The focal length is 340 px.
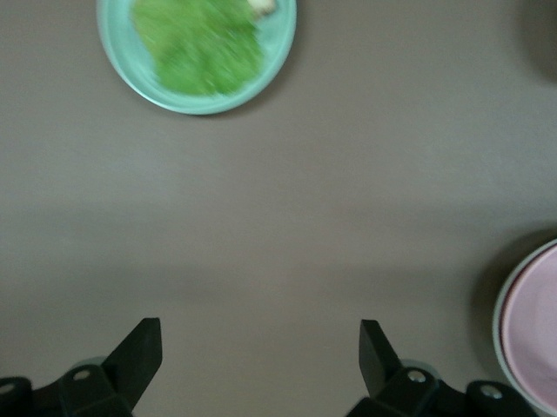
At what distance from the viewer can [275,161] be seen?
14.25 inches

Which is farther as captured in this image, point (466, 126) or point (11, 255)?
point (11, 255)

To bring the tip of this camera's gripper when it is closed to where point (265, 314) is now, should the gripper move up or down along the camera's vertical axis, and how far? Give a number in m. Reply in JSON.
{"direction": "down", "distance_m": 0.052}

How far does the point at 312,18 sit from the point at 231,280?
291 millimetres

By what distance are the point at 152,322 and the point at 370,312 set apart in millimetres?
277

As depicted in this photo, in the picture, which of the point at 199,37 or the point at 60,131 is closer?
the point at 199,37

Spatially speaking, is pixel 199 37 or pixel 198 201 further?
pixel 198 201

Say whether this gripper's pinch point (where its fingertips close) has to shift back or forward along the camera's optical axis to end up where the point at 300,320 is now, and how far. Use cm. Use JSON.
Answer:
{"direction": "forward", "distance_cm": 20.9}

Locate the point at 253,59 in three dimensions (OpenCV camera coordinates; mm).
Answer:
(-28, -154, 338)

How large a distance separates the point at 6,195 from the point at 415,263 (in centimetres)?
47.0

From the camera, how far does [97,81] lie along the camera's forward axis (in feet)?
1.216

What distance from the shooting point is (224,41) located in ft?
1.086

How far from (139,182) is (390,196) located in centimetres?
27.5

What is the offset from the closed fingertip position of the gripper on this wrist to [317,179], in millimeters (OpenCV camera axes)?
(49, -97, 196)

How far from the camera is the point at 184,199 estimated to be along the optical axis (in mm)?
373

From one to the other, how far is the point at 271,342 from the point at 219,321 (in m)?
0.063

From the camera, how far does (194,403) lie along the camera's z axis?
390 millimetres

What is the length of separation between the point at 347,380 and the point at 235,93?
13.20 inches

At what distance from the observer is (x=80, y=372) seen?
0.106m

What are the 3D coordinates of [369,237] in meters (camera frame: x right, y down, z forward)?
(0.094, 0.027, 0.360)

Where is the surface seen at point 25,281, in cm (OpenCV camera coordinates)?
(-30.3, 8.3, 39.6)

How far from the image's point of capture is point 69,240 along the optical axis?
1.272ft

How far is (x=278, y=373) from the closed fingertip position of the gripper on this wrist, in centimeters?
24.7

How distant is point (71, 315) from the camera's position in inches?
15.54

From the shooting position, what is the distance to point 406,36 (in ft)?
1.120
